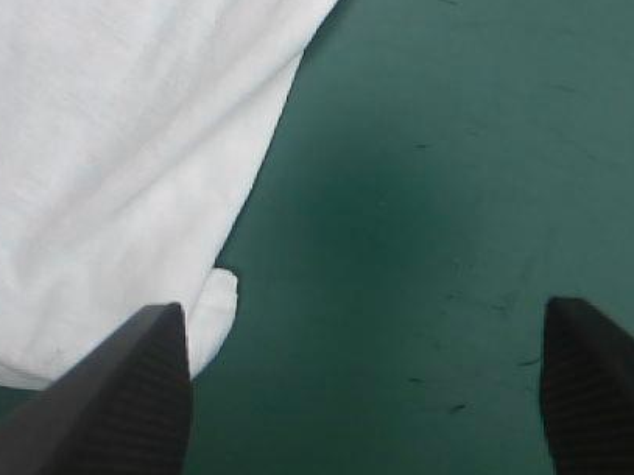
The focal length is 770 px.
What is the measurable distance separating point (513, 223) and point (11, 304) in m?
0.191

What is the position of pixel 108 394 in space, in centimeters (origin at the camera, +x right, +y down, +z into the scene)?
(-2.4, 1.8, 9.4)

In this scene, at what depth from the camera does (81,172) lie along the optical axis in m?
0.286

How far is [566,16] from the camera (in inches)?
11.07

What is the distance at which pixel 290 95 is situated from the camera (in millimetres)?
290

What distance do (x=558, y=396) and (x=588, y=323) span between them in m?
0.013

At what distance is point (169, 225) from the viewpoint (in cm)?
29.1

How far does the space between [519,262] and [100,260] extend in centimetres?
15.8

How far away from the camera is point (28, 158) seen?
0.923 ft

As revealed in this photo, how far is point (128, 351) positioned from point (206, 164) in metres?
0.189

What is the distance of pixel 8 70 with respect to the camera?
0.281m

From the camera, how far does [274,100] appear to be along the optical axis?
285 mm

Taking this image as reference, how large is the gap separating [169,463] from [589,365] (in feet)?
0.198

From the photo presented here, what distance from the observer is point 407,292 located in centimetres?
29.8

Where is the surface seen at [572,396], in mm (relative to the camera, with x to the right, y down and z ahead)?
(35, 22, 108)

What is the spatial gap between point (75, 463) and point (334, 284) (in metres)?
0.218

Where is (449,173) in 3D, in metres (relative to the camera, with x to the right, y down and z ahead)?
(0.051, -0.024, 0.291)

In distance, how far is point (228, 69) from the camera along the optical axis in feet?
0.932
